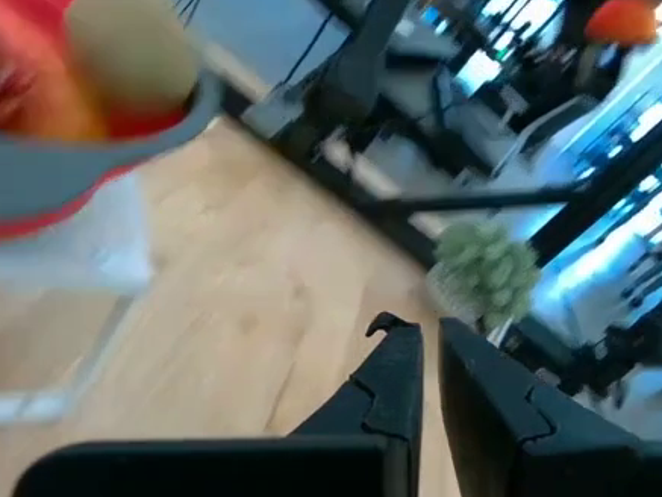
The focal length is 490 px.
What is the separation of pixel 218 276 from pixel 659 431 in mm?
3348

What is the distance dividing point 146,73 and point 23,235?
85mm

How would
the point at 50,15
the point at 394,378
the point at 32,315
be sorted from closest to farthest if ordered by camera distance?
the point at 394,378 < the point at 50,15 < the point at 32,315

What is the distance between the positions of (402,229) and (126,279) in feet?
1.734

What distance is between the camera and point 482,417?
7.0cm

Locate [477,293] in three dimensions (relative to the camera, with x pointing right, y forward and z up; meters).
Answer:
(0.183, 0.594, -0.056)

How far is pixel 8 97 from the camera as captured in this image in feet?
0.629

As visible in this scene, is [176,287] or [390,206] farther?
[390,206]

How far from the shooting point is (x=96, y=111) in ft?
0.738

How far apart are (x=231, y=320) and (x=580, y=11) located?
358 mm

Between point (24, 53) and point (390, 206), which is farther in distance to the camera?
point (390, 206)

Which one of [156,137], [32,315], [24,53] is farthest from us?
[32,315]

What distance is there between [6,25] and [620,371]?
84.2 centimetres

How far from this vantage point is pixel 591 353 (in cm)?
77.1

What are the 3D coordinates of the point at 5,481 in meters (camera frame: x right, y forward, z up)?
(-0.172, 0.278, -0.124)

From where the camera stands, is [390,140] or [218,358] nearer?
[218,358]

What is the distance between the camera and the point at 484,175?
1.004m

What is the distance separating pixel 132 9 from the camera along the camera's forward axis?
21.3 cm

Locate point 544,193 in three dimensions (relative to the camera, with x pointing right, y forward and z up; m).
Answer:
(0.289, 0.636, 0.075)

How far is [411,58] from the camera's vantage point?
1.184 meters

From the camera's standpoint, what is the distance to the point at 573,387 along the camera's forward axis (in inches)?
30.05

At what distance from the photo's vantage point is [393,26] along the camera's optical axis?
0.637 metres

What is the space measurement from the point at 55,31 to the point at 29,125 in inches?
2.66
